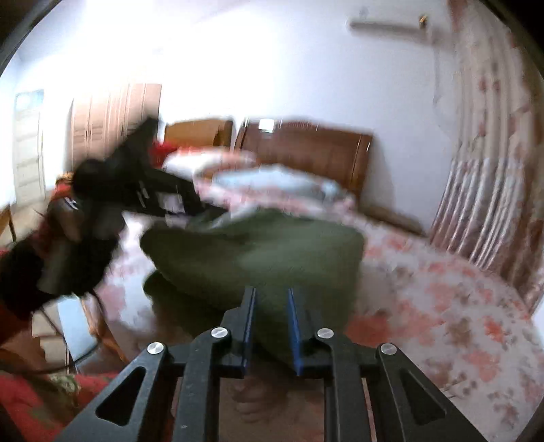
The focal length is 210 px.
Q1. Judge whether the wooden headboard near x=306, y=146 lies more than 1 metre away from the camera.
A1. yes

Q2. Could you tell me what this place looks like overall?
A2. It looks like a blurry bedroom with pale walls, a brown headboard and pinkish floral bedding. A big dark green, soft-looking shape sits in the middle, with a blurred black mechanical-looking shape on the left. A row of dark little knobs or pegs runs along the bottom edge.

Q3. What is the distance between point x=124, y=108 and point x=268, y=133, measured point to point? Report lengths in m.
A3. ~3.04 metres

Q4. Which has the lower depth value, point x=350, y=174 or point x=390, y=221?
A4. point x=390, y=221

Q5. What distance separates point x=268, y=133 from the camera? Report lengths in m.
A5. ~2.04 metres

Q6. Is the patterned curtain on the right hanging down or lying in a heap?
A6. It is hanging down.

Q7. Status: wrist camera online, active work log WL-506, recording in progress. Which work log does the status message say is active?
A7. WL-506

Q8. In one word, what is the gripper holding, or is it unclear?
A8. Unclear

